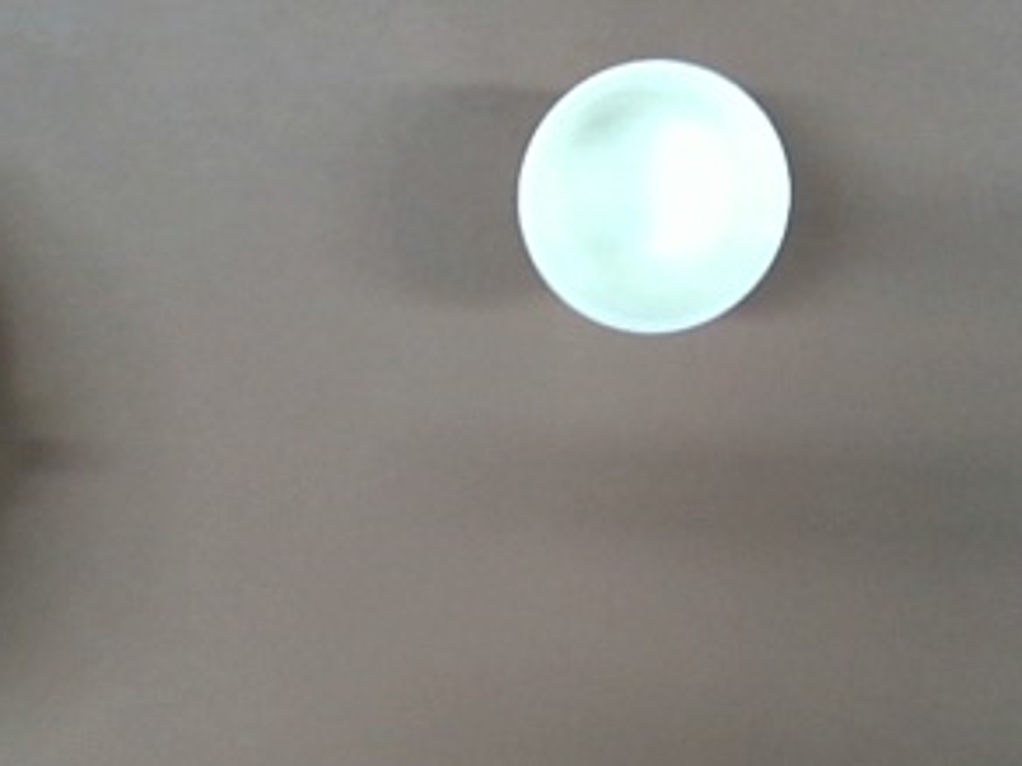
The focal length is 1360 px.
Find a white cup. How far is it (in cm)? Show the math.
Position in the image: (652, 187)
Endpoints: (519, 195), (789, 195)
Size in pixels = 789 - 519 = 270 px
Real size: about 7.8 cm
Depth = focal length * real size / size in pixels = 1360 * 7.8 / 270 = 39.3 cm
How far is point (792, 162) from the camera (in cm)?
46.5
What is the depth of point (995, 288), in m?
0.470
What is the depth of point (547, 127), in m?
0.403
